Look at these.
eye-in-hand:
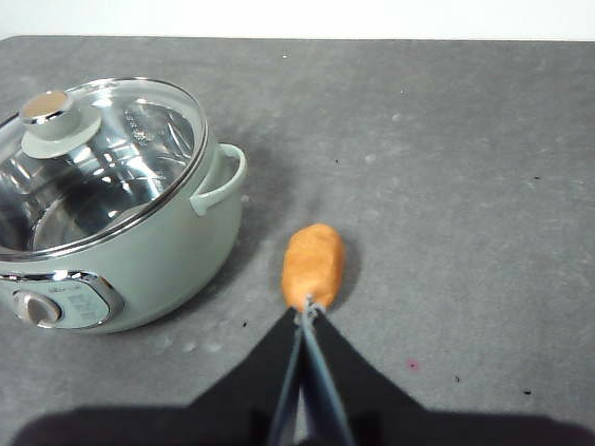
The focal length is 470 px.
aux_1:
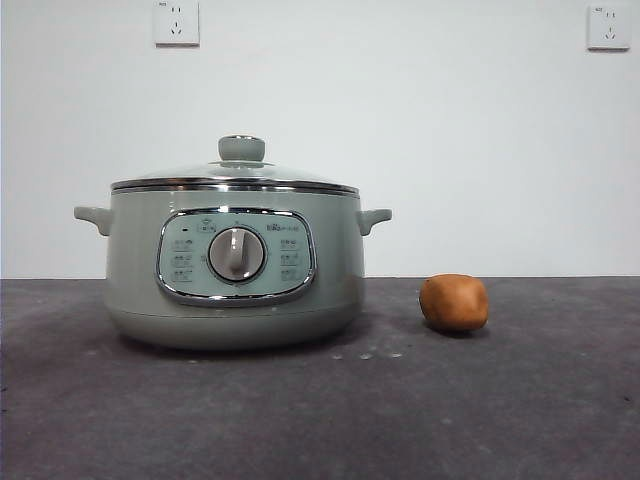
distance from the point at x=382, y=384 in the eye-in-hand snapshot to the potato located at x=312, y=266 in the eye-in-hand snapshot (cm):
33.2
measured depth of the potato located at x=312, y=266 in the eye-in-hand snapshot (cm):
42.0
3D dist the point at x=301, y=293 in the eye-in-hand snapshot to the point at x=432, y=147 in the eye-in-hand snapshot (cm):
26.9
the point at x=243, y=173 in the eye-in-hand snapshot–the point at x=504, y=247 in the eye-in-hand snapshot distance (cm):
26.1
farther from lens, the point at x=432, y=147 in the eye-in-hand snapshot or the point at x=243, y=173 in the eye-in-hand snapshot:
point at x=432, y=147 in the eye-in-hand snapshot
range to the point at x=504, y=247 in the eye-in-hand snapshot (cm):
45.9
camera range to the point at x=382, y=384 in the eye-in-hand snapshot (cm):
8.8
